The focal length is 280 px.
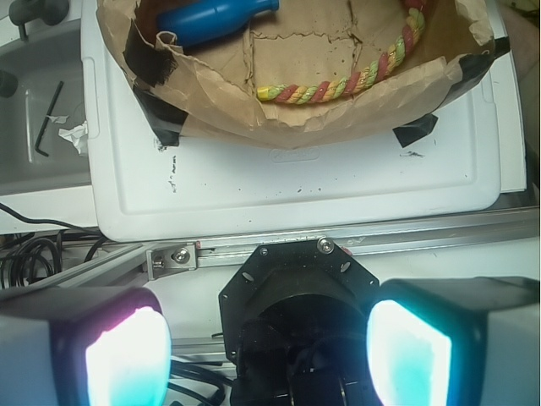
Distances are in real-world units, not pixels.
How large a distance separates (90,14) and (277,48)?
0.716ft

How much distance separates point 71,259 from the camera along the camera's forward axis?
32.6 centimetres

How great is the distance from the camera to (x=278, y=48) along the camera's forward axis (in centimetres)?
26.5

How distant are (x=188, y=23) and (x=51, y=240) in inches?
11.48

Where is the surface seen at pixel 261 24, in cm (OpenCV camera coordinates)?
(0.4, -17.7, 26.4)

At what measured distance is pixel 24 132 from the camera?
328mm

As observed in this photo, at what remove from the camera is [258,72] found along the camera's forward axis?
10.61 inches

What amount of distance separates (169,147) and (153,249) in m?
0.109

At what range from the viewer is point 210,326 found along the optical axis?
30.7 centimetres

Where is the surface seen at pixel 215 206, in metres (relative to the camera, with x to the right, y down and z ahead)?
(-0.044, 0.000, 0.293)

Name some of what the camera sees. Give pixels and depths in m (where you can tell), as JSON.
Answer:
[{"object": "white tray", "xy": [296, 182]}, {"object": "metal rail", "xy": [355, 241], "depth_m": 0.286}, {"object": "paper bag", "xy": [279, 119]}, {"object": "black motor housing", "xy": [296, 292]}, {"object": "bottle", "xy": [216, 18], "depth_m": 0.248}, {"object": "rope toy", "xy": [355, 75]}]

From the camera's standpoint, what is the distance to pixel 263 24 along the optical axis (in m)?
0.264

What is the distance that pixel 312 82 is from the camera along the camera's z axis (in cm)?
26.7

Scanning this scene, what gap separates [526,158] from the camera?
27.0 centimetres

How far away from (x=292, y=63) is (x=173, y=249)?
0.224 meters
